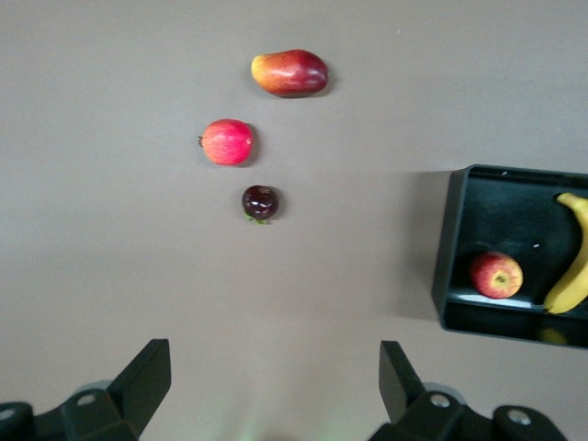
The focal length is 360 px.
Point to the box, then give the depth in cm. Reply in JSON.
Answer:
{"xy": [446, 262], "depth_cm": 52.4}

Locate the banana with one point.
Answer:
[577, 279]

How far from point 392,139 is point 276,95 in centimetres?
20.2

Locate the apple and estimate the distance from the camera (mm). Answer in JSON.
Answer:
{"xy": [496, 275], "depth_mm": 528}

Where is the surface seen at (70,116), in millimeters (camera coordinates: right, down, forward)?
(-418, -200, 651)

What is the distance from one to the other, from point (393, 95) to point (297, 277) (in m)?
0.347

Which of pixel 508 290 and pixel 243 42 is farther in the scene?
pixel 243 42

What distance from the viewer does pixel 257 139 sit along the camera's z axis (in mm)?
611

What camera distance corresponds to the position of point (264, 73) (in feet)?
1.781

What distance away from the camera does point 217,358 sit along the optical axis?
0.693 meters

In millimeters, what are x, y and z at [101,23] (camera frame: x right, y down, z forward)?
(-340, -350, 614)

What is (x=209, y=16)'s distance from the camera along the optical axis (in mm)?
588

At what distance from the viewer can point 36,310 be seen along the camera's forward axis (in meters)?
0.732

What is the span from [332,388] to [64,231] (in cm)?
60.0

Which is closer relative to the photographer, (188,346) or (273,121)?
(273,121)

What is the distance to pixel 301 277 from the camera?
2.105 feet

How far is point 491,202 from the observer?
574 millimetres

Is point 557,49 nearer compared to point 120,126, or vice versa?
point 557,49

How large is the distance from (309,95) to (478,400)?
61.1 centimetres

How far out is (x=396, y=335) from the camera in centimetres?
63.5
